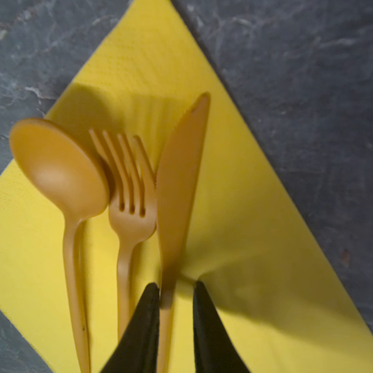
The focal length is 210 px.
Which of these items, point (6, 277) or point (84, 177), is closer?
point (84, 177)

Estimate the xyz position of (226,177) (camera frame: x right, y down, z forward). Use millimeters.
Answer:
(14, -3, 76)

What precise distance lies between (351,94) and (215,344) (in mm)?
78

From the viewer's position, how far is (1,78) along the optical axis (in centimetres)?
8.5

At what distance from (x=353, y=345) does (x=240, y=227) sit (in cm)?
6.5

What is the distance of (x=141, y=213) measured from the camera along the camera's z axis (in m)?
0.09

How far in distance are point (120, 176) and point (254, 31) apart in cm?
6.2

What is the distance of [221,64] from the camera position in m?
0.07

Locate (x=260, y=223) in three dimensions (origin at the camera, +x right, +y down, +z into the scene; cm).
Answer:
(2.7, 1.3, 8.0)

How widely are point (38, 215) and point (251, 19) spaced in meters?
0.12

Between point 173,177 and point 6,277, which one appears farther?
point 6,277

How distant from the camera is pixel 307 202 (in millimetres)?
74

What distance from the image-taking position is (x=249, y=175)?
0.244ft

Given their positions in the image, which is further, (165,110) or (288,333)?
(288,333)

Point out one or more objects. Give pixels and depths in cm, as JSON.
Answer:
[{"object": "paper napkin", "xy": [254, 258], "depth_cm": 8.5}]

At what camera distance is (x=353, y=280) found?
0.08 m

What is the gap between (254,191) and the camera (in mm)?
76

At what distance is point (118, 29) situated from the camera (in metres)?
0.07
